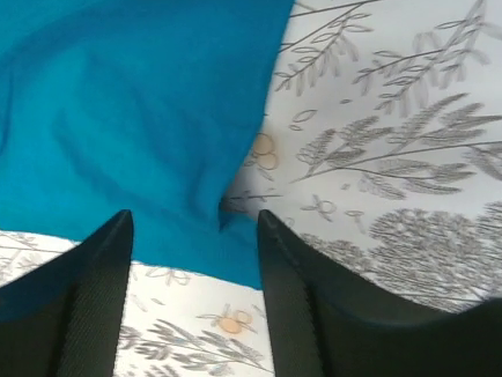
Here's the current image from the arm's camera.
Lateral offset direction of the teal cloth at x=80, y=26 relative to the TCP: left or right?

It's left for the teal cloth at x=80, y=26.

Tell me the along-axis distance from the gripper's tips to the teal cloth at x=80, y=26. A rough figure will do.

9 centimeters in the pointing direction.

